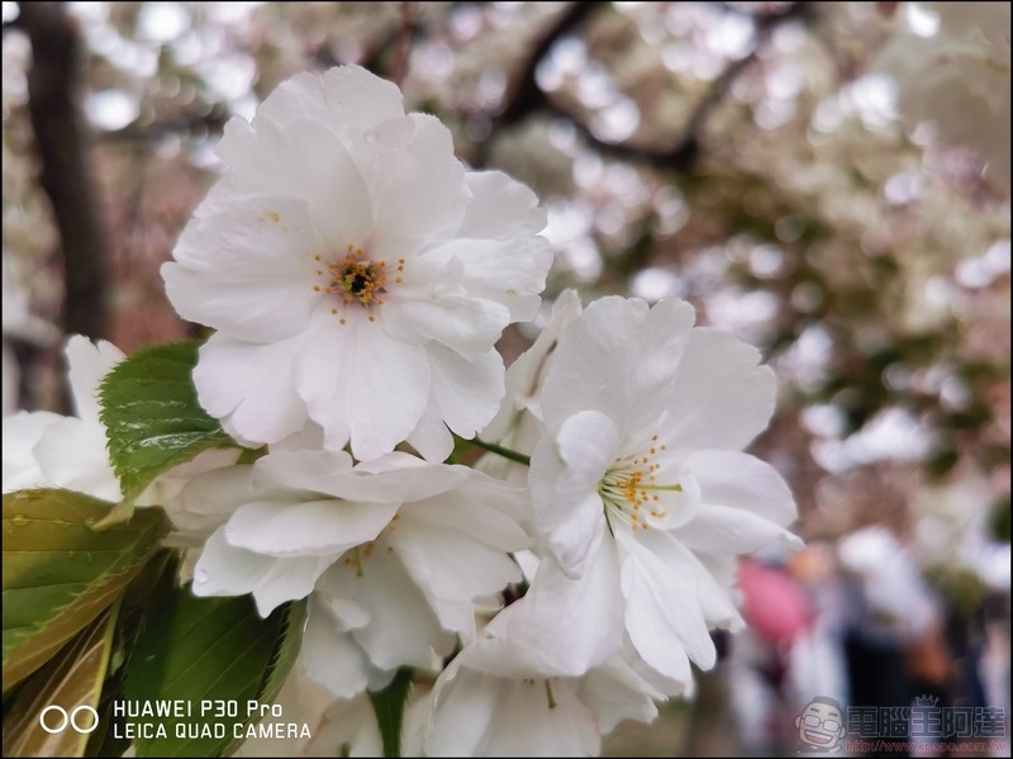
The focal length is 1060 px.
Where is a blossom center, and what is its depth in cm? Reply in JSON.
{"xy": [636, 488], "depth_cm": 13.2}
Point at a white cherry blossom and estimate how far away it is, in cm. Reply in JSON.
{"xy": [651, 480], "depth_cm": 13.4}
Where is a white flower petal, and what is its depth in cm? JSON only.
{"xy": [307, 526], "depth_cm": 11.8}
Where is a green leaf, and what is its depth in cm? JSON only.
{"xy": [155, 417], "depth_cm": 12.4}
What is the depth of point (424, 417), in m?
0.122
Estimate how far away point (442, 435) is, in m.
0.122
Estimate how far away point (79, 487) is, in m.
0.127
